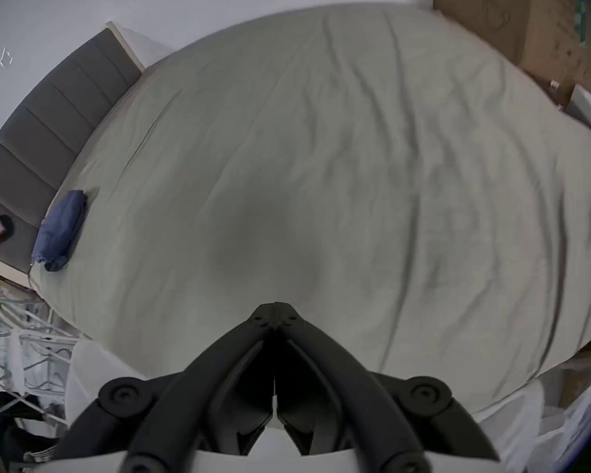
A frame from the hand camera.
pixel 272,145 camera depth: 24.9 centimetres
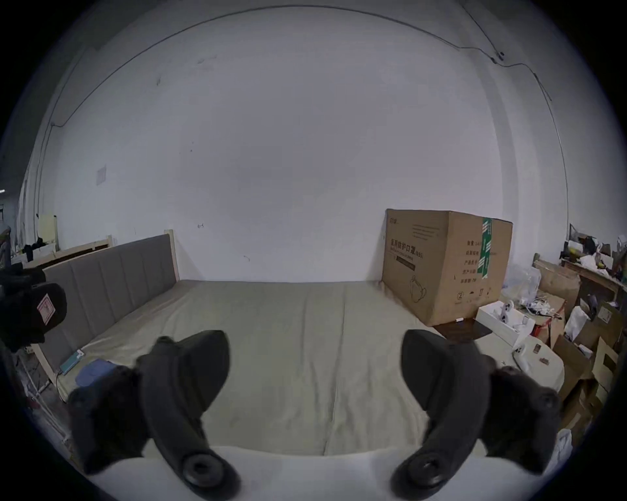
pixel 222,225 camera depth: 112.7 centimetres
